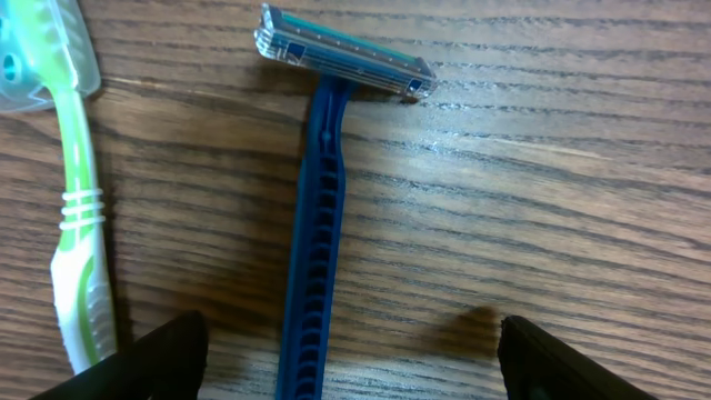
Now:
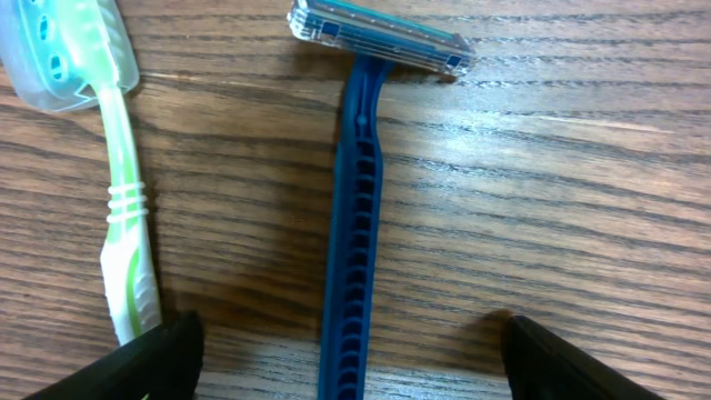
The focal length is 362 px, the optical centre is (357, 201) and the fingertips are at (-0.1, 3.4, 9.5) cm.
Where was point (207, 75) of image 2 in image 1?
[172, 82]
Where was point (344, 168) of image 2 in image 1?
[308, 182]
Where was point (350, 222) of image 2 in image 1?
[312, 235]
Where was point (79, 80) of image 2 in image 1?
[34, 82]
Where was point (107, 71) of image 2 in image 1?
[65, 75]
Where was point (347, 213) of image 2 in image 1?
[309, 227]
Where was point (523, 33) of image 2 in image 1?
[482, 60]
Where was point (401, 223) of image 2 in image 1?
[362, 237]
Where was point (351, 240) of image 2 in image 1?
[312, 253]
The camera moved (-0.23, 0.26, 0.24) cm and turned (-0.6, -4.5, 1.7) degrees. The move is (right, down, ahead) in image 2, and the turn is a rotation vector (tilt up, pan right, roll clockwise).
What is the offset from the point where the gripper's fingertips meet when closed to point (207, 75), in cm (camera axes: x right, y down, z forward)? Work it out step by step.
Same point in image 1: (172, 82)
Lens distortion: small
Without the rotation = (172, 82) rotated by (0.6, 4.5, -1.7) degrees = (203, 87)
Disparity in y = 87 − 75 = 12 px
Pixels from centre = 87 − 201 = -114 px
Depth = (focal length × move down − pixels from centre × move ahead) / disparity = (362 × 0.26 − (-114) × 0.24) / 12 = (94.12 − (-27.36)) / 12 = 121.48 / 12 = 10.1 cm
Right of the camera = (x − centre x) × depth / focal length = (207 − 357) × 10.1 / 362 = -4.2 cm
Down from the camera = (y − centre y) × depth / focal length = (75 − 201) × 10.1 / 362 = -3.5 cm
From the fingertips = (right, down, depth) − fingertips = (-4.2, -3.5, 10.1) − (-0.1, 3.4, 9.5) = (-4.1, -6.9, 0.6) cm
Between the fingers? no
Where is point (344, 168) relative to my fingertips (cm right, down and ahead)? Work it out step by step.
Same point in image 1: (308, 182)
Lens distortion: small
Without the rotation = (308, 182) rotated by (0.6, 4.5, -1.7) degrees = (336, 179)
Disparity in y = 179 − 168 = 11 px
Pixels from centre = 179 − 201 = -22 px
Depth = (focal length × move down − pixels from centre × move ahead) / disparity = (362 × 0.26 − (-22) × 0.24) / 11 = (94.12 − (-5.28)) / 11 = 99.4 / 11 = 9.0 cm
Right of the camera = (x − centre x) × depth / focal length = (344 − 357) × 9.0 / 362 = -0.3 cm
Down from the camera = (y − centre y) × depth / focal length = (168 − 201) × 9.0 / 362 = -0.8 cm
From the fingertips = (right, down, depth) − fingertips = (-0.3, -0.8, 9.0) − (-0.1, 3.4, 9.5) = (-0.2, -4.2, -0.5) cm
Between the fingers? no
